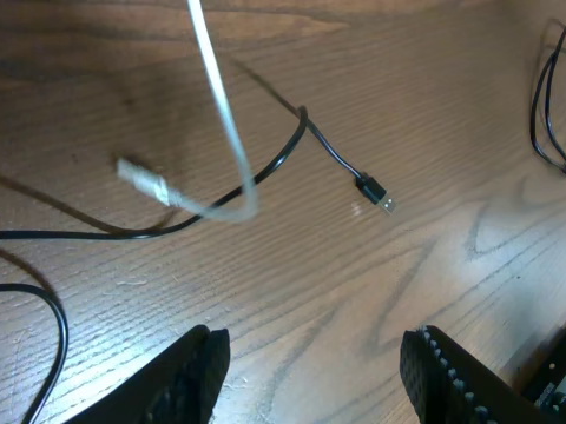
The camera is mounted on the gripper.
Relative to the camera, the spot at (x=135, y=189) sits at a depth of twenty centimetres.
The distance between the camera and the spot at (x=185, y=384) comes out to eight centimetres.
The spot at (x=37, y=184) lies at a distance from the spot at (x=20, y=77) of about five centimetres.
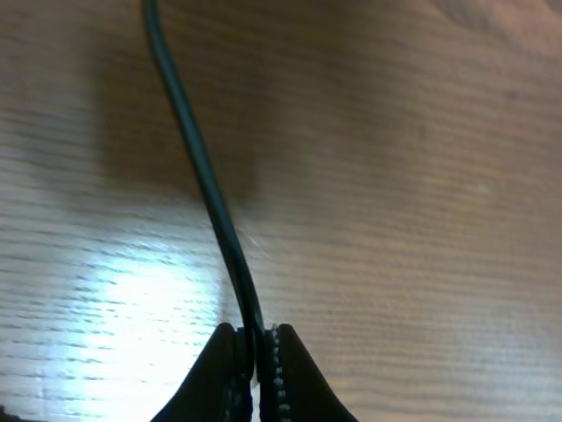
Relative to the camera, the spot at (x=520, y=405) sits at a depth of twenty centimetres.
The distance between the camera and the spot at (x=349, y=126) comes out to thirteen centimetres.
The spot at (x=245, y=124) lies at a distance from the spot at (x=145, y=60) of about three centimetres.
